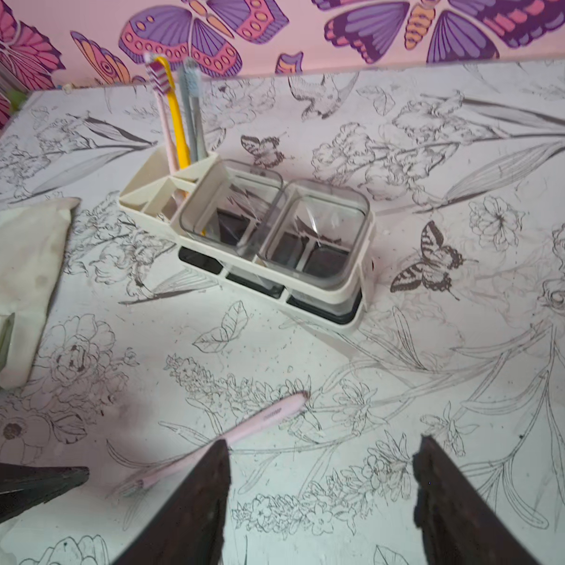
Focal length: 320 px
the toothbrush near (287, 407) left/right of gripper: left
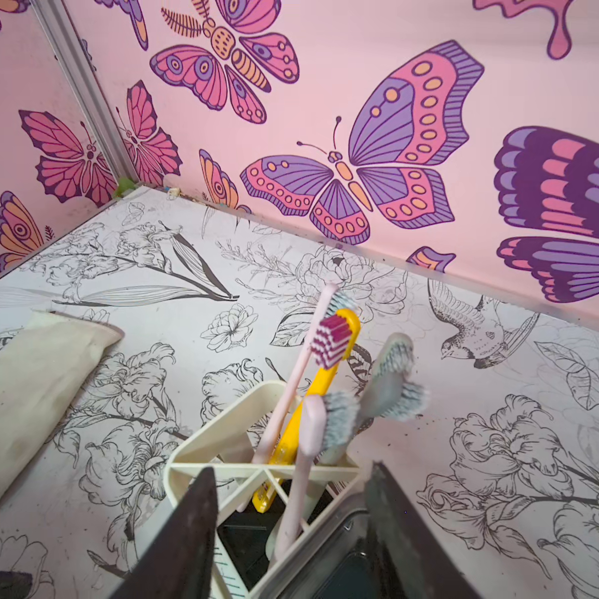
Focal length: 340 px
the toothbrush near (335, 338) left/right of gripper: right
